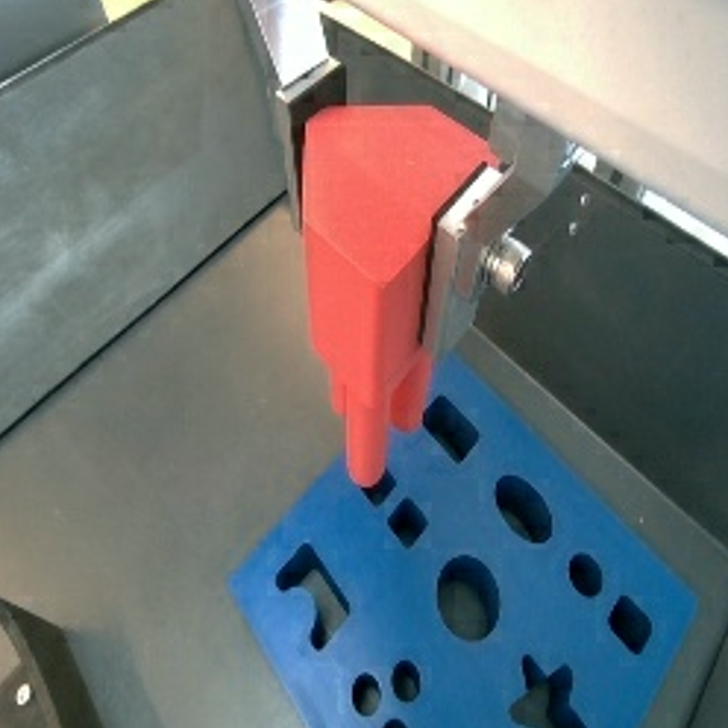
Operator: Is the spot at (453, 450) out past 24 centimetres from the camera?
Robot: Yep.
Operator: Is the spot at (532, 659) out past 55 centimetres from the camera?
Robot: Nope.
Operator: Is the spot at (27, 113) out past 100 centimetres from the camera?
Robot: Nope.
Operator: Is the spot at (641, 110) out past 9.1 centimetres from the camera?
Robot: Nope.
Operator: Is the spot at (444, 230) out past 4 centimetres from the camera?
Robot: Yep.
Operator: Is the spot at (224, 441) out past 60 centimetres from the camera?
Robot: Nope.
